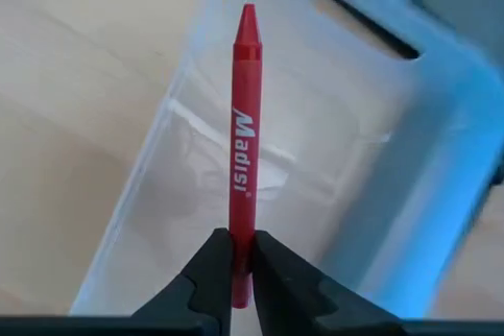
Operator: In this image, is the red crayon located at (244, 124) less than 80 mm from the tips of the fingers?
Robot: yes
